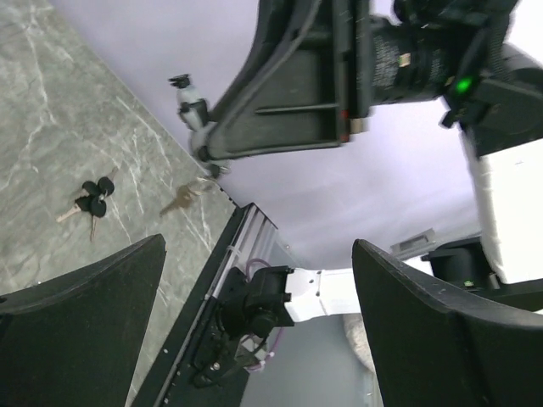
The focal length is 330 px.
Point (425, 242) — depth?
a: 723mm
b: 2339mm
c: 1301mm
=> a: 723mm
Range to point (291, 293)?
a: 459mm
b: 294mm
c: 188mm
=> a: 459mm
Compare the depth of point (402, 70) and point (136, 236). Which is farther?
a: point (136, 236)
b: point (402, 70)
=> a: point (136, 236)
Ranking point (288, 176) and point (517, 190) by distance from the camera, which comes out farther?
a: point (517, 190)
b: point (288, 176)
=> b: point (288, 176)
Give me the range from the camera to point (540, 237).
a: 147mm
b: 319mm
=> b: 319mm
